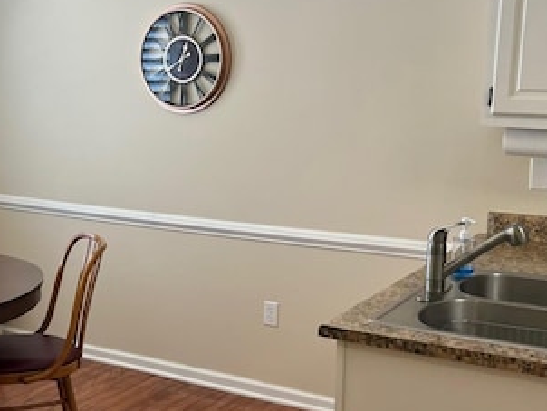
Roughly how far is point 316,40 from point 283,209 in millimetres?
763

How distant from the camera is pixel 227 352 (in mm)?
4189

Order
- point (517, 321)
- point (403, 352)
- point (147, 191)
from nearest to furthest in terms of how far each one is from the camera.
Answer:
point (403, 352) → point (517, 321) → point (147, 191)

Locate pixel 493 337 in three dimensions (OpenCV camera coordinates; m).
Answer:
(0.65, 0.39, 2.62)

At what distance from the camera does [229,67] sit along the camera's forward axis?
3.98 metres

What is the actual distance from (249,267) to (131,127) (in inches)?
36.8

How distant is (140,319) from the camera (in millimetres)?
4414

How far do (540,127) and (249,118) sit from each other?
1352 millimetres

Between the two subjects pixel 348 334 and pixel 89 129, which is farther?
pixel 89 129

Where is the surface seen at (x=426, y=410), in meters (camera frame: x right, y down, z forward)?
(0.37, 0.50, 2.13)

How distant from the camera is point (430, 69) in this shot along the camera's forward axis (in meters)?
3.57

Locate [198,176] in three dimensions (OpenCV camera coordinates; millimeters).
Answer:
(-367, -140, 4144)

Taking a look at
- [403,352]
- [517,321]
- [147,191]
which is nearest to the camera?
[403,352]

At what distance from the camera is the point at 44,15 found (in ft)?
14.6

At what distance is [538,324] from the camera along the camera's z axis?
263 cm

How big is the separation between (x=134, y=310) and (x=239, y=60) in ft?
4.66

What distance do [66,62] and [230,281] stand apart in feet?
4.78

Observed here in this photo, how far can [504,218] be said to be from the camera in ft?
11.4

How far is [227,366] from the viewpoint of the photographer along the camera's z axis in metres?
4.20

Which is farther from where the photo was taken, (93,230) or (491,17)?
(93,230)

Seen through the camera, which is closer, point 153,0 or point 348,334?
point 348,334

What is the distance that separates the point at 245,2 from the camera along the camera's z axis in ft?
12.8

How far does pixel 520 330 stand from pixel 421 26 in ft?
4.76
